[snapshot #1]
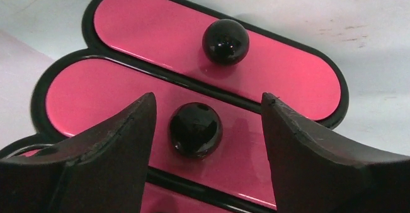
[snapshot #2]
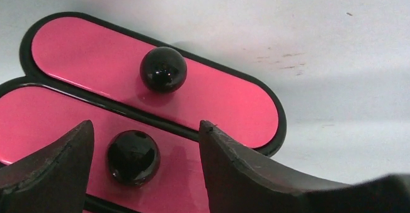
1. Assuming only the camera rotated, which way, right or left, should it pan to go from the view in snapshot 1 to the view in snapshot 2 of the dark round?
right
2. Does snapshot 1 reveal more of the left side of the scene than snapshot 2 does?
yes
